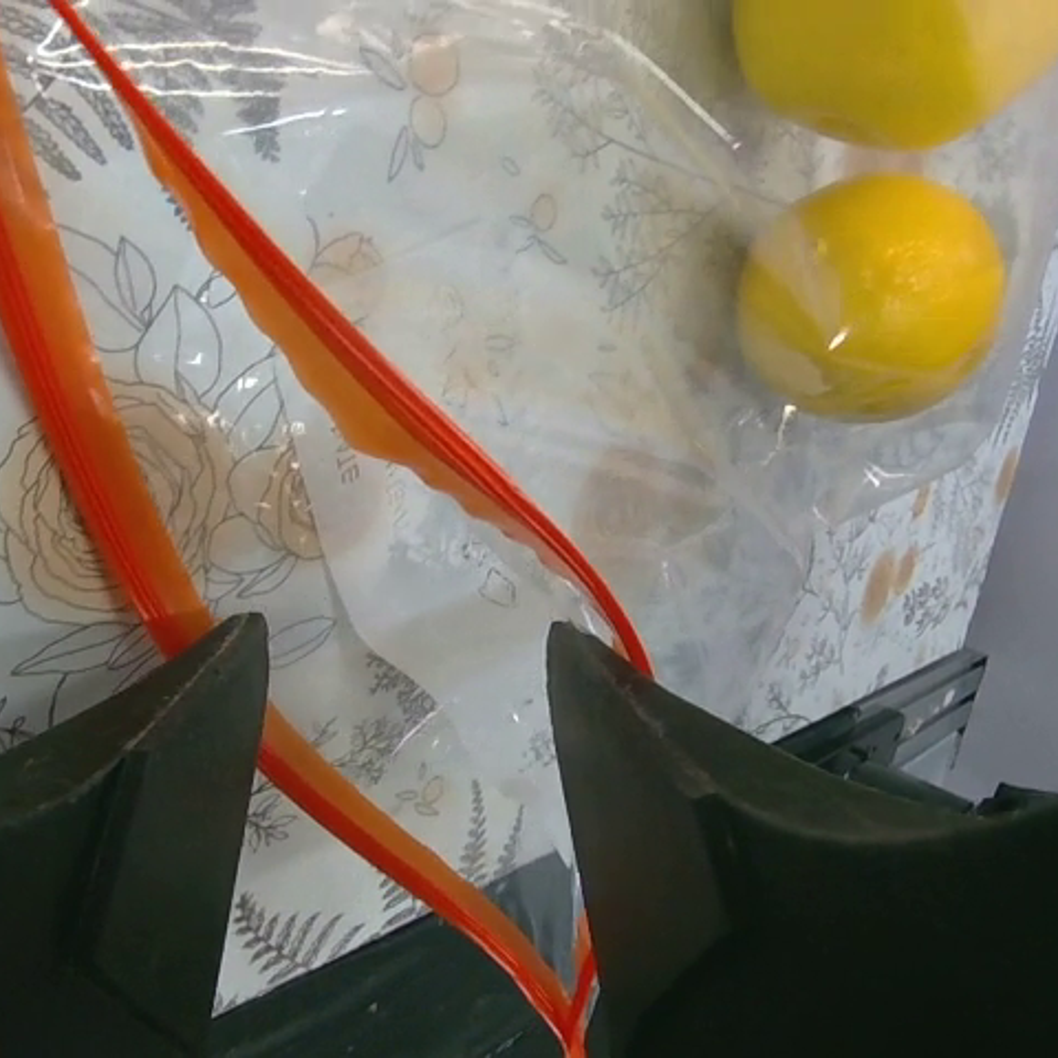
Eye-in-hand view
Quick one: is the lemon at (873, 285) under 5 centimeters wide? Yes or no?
no

